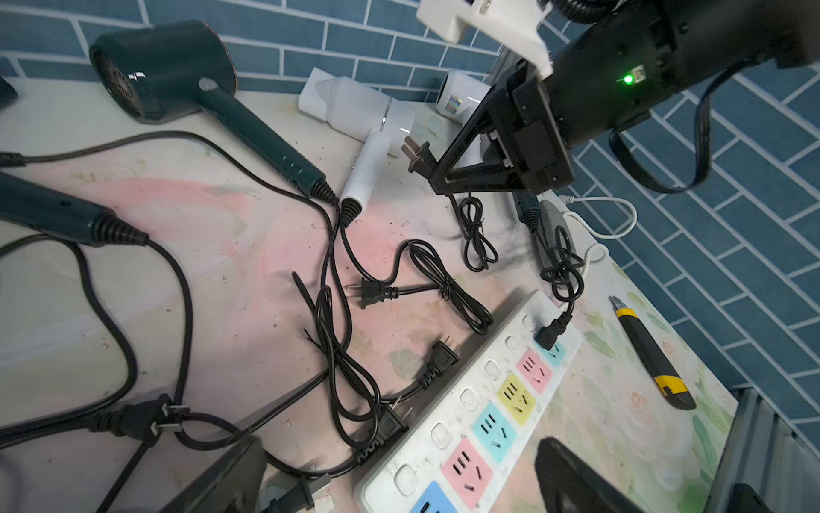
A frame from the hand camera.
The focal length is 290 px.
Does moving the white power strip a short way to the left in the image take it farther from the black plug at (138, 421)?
no
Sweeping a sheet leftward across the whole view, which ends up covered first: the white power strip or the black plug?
the white power strip
